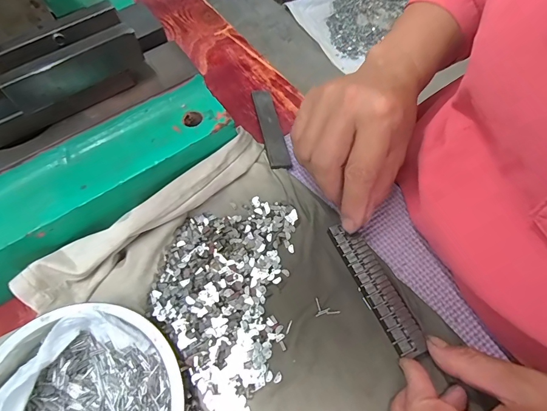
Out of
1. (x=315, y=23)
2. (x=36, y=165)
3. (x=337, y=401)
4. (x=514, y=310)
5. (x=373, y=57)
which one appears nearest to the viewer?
(x=514, y=310)

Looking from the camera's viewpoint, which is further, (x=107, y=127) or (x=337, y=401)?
(x=107, y=127)

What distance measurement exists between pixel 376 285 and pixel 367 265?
1.5cm

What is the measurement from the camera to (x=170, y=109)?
263mm

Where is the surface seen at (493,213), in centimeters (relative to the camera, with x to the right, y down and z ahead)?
(13.1, 0.5, 20.7)

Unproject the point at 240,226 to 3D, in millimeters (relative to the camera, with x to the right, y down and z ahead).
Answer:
(-25, 16, 263)

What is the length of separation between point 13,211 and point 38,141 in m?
0.05

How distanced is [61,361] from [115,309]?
49mm

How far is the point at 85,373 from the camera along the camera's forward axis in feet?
0.73

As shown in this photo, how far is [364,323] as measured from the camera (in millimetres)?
235

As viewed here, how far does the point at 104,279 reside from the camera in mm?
238

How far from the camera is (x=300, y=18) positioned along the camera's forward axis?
1538mm

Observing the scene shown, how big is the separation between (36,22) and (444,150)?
27.6cm

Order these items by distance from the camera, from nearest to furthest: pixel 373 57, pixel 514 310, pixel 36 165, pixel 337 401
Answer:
pixel 514 310 < pixel 337 401 < pixel 36 165 < pixel 373 57

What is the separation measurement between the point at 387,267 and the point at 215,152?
0.15 metres

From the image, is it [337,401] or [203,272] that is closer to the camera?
[337,401]

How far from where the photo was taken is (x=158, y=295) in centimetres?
23.9

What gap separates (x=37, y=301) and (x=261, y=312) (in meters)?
0.14

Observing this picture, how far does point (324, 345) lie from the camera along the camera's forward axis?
0.23 metres

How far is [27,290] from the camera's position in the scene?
0.21 metres

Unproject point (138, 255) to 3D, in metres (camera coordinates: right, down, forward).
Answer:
(-0.094, 0.035, 0.242)

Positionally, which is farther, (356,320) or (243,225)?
(243,225)

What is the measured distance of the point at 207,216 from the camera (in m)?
0.27
